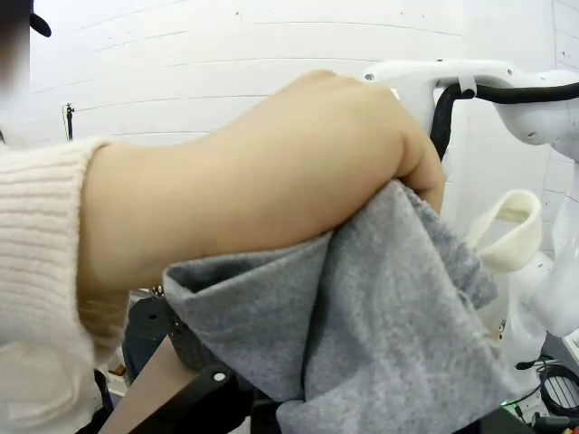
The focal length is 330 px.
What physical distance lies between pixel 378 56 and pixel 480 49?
1.807 feet

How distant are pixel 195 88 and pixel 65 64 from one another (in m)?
1.048

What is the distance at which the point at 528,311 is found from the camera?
0.522 meters

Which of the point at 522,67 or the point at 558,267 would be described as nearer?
the point at 558,267

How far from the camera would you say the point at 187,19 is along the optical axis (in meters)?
1.480

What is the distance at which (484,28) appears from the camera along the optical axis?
1.242m

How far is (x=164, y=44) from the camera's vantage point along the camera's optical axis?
1.544 meters

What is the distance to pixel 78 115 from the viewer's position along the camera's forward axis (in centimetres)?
175.3

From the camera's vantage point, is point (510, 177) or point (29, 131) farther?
point (29, 131)

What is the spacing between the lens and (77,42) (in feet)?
5.193

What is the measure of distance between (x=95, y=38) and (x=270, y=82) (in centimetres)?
119.4

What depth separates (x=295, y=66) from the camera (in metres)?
1.511

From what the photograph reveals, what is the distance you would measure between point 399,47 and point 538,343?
142.8 centimetres

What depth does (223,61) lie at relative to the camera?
1543 millimetres

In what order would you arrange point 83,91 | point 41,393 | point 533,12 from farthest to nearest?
point 83,91 > point 533,12 > point 41,393

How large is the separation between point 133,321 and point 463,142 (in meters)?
1.677

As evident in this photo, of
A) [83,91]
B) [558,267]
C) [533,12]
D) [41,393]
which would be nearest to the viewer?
[41,393]

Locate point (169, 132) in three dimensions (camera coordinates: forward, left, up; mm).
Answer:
(1698, 658, 493)

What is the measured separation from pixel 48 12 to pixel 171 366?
8.177 ft

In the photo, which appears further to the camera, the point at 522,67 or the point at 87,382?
the point at 522,67

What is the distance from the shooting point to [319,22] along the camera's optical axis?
141.7 centimetres

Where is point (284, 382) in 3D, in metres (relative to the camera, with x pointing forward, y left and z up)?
(0.096, 0.001, -0.052)

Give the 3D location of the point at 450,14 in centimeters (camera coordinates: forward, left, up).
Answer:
(127.8, -82.5, 105.2)
